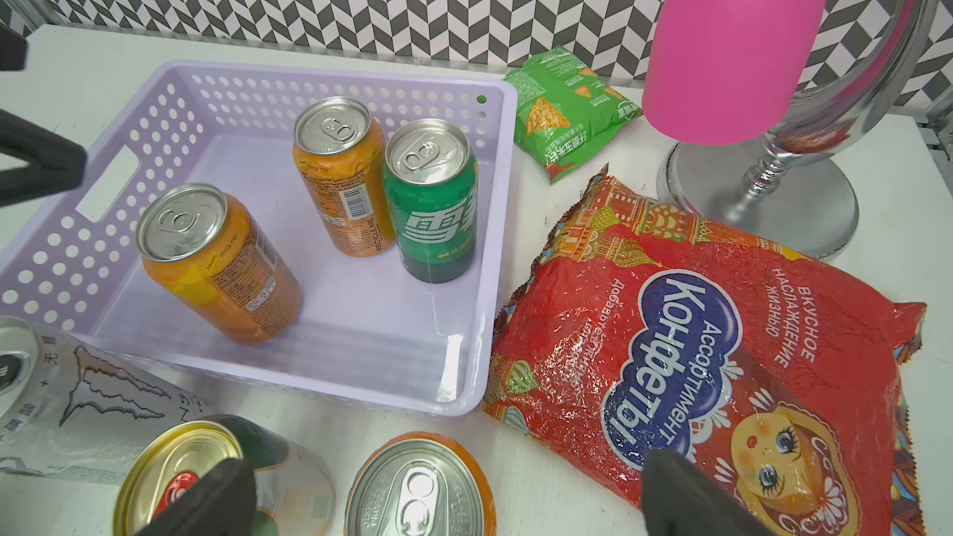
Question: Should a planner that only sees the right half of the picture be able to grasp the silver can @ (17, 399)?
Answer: no

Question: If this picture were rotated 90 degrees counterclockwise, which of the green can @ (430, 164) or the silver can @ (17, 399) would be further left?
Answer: the green can

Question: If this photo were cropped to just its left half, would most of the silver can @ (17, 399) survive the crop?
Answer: yes

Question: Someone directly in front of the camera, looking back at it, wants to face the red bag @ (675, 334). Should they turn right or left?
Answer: left

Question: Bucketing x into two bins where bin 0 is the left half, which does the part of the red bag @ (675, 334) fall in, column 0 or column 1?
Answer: column 1

